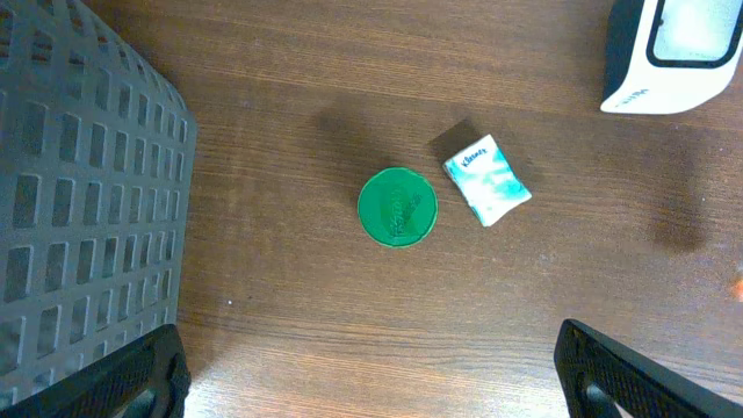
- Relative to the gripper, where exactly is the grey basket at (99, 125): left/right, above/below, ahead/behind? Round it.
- 18 centimeters to the left / 1 centimeter up / 17 centimeters forward
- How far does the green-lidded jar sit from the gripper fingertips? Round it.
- 22 centimeters
